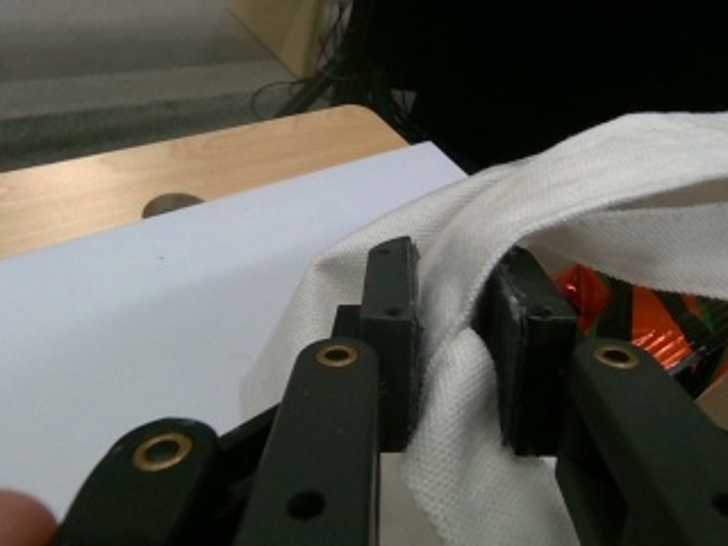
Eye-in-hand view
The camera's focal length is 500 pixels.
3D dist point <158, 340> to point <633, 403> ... 27 cm
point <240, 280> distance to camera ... 32 cm
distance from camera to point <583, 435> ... 7 cm
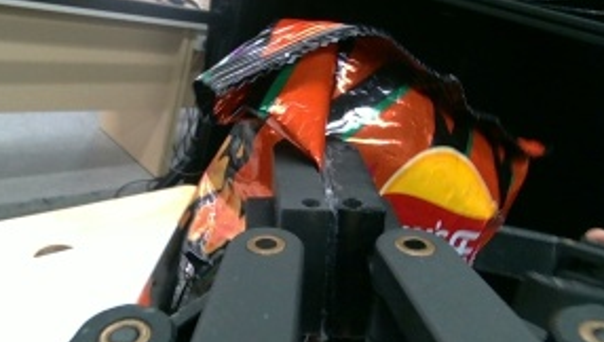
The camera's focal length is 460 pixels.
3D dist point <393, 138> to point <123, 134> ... 223 cm
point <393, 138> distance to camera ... 14 cm
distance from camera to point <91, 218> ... 53 cm
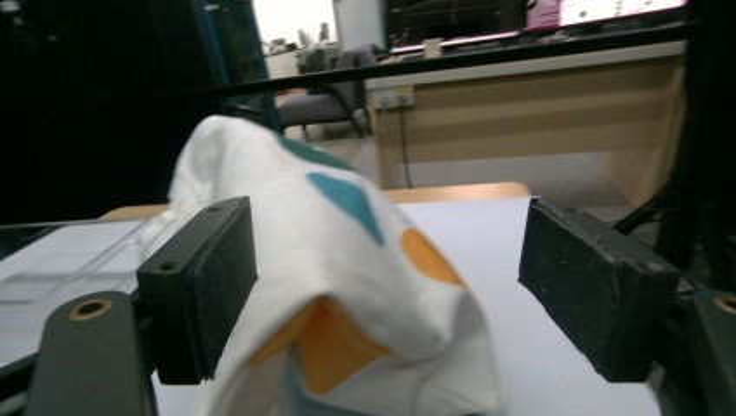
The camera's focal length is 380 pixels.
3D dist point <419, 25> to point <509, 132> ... 67 cm
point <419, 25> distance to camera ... 178 cm
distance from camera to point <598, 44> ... 114 cm
